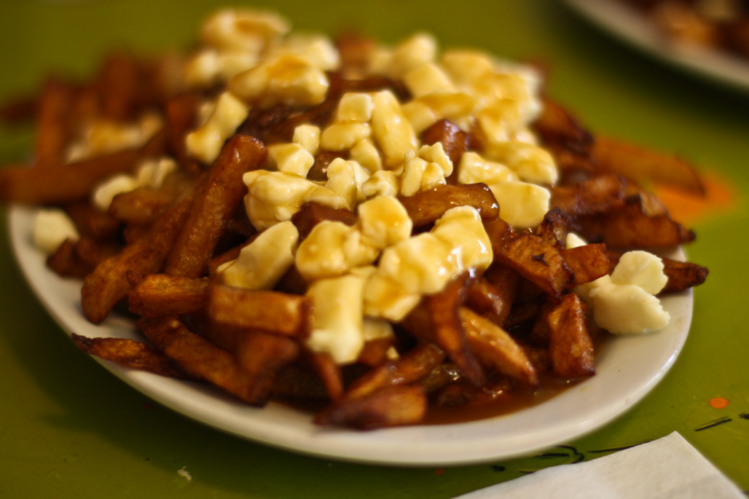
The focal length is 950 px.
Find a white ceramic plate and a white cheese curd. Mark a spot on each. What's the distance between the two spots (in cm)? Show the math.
White ceramic plate: at (397, 443), depth: about 33.4 cm
White cheese curd: at (427, 263), depth: about 34.8 cm
Gap in the image plane: about 6.4 cm
Depth gap = 34.8 - 33.4 = 1.4 cm
Distance = sqrt(gap in the image plane^2 + depth gap^2) = sqrt(6.4^2 + 1.4^2) = 6.6 cm
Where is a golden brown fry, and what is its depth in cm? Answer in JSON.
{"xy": [213, 207], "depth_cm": 39.1}
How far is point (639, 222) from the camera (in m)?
0.42
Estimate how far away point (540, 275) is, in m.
0.37
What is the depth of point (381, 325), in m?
0.36
